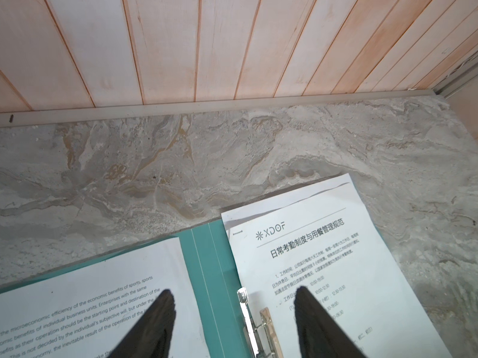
The metal clip at (249, 322) — how much sideways and how much up or down to line up?
Answer: 0.7 inches to the right, 4.9 inches down
How far does the arm still need to advance before the fingertips are even with the metal clip at (249, 322)?
Answer: 2.5 inches
